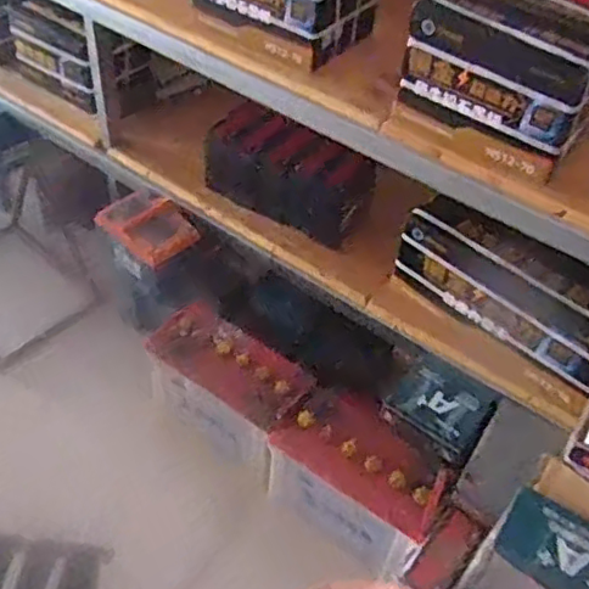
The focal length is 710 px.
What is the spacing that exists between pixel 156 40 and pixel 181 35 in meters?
0.08

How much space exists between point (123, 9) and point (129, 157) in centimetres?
40.6

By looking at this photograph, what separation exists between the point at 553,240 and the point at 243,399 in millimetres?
744

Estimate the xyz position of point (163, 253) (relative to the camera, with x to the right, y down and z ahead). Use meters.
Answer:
(-0.314, -0.100, 1.714)

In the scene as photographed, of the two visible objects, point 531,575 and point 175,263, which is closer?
point 531,575

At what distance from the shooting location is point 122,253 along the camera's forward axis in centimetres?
172.4

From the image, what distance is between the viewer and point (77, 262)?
81.65 inches

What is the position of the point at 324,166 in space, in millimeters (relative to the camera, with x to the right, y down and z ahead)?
(68, -292, 1594)

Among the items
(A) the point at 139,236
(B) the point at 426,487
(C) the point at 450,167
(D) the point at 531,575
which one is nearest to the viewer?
(D) the point at 531,575

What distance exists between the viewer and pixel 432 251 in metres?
1.49

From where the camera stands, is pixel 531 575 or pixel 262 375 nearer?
pixel 531 575

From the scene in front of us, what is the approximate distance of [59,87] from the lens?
75.48 inches

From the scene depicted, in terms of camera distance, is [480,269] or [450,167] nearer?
[450,167]

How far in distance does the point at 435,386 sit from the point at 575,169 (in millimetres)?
543

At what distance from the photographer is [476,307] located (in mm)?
1452

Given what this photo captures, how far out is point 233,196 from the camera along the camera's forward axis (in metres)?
1.75

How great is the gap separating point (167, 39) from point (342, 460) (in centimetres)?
97.7

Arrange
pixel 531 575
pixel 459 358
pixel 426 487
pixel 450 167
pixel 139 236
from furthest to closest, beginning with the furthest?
pixel 139 236
pixel 459 358
pixel 426 487
pixel 450 167
pixel 531 575

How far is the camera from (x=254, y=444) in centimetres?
152.6

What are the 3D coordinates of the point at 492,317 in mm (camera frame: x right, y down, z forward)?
(399, 44, 1417)

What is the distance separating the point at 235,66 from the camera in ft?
4.91

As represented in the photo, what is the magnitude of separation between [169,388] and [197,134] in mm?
699

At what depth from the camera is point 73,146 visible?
189.8 cm
